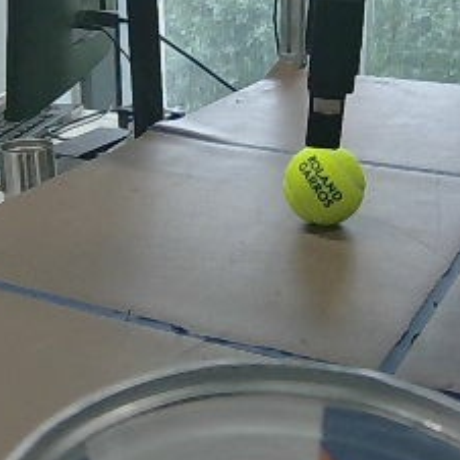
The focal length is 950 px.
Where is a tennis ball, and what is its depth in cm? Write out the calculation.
Pixel: (324, 188)
Edge pixels: (283, 186), (365, 186)
Size in pixels = 365 - 283 = 82 px
Physical size ≈ 6.6 cm
Depth = focal length · physical size / size in pixels = 950 · 6.6 / 82 = 76.5 cm
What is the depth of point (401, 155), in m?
0.981
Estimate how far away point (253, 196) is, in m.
0.868
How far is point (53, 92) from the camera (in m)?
1.095
